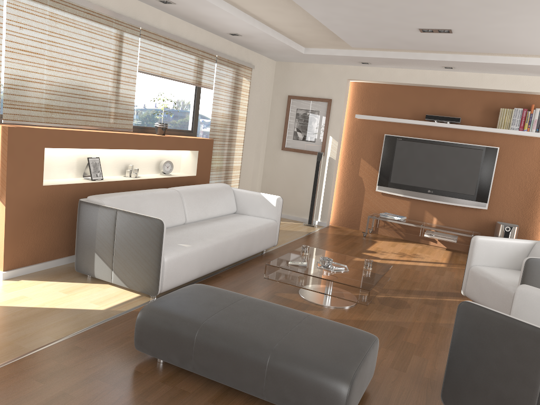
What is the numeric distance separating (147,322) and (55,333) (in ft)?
2.42

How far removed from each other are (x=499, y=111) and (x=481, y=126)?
305 millimetres

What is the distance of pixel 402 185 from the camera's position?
707 centimetres

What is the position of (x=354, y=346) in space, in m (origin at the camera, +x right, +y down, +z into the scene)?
(0.45, 0.77, 2.48)

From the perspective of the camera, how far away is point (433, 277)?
5272mm

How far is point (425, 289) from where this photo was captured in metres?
4.81

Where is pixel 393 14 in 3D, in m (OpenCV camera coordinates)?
(1.05, -1.61, 4.00)

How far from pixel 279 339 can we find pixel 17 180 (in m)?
2.53

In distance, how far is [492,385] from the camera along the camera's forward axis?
235cm

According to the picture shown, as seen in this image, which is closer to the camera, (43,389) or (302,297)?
(43,389)

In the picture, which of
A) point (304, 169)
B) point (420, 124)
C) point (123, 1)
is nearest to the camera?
point (123, 1)

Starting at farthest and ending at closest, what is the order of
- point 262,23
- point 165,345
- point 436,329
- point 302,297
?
point 262,23
point 302,297
point 436,329
point 165,345

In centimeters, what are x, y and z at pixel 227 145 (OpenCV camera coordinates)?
(-61, -80, 662)

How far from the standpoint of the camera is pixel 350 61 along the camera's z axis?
670cm

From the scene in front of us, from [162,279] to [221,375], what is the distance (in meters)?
1.33

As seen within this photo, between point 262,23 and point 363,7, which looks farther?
point 262,23

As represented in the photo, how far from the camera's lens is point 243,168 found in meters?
7.24

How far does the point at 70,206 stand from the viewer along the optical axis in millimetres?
4187

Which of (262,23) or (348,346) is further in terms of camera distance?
(262,23)

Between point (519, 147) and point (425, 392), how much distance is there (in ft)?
15.8

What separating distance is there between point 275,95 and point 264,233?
324cm

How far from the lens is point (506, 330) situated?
2.30m

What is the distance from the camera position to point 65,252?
4.22 m
